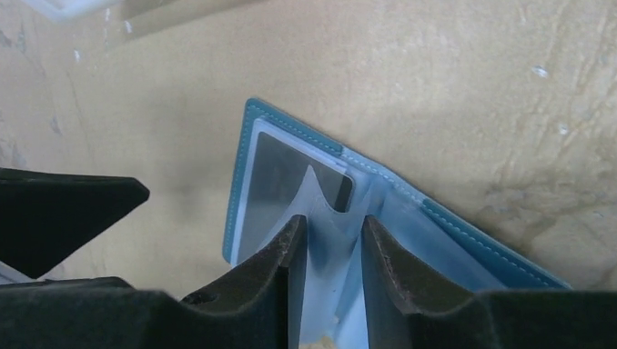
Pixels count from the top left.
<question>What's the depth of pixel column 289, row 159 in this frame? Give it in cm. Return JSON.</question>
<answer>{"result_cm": 18.6}</answer>
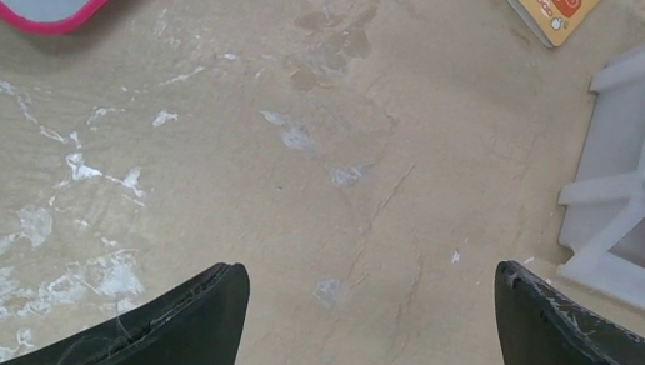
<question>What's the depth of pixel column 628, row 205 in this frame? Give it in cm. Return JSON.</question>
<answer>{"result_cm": 27.6}</answer>
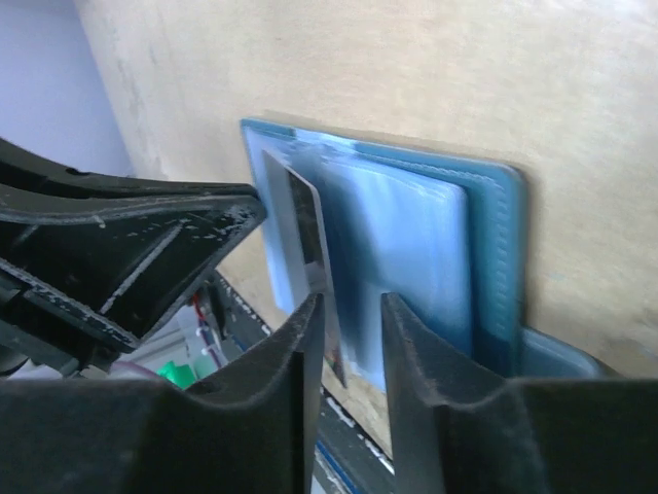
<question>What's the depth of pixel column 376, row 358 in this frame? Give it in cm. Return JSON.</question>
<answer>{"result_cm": 16.3}</answer>
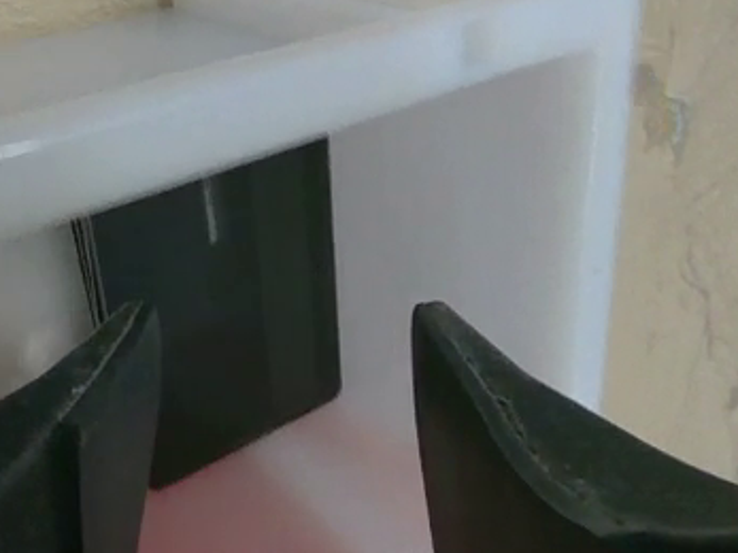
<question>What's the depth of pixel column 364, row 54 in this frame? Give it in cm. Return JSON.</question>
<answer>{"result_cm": 10.9}</answer>
